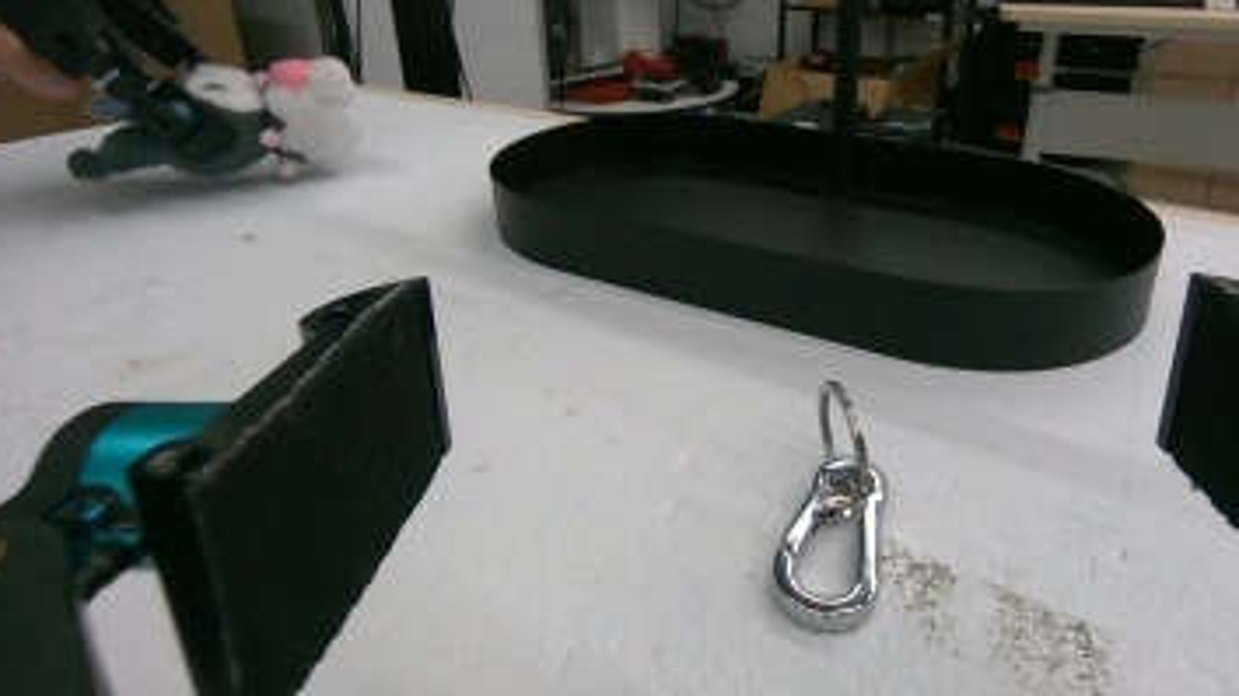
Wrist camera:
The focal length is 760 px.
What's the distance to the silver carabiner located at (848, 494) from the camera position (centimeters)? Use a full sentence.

The estimated depth of the silver carabiner located at (848, 494) from the camera is 19.3 centimeters.

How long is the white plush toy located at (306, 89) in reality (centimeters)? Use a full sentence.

The longest measurement of the white plush toy located at (306, 89) is around 5.4 centimeters.

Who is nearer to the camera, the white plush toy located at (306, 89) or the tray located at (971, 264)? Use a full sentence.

Between the white plush toy located at (306, 89) and the tray located at (971, 264), the one that comes first in depth is the tray.

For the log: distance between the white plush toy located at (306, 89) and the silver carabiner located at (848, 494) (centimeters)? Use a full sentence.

The straight-line distance between the white plush toy located at (306, 89) and the silver carabiner located at (848, 494) is 36.4 centimeters.

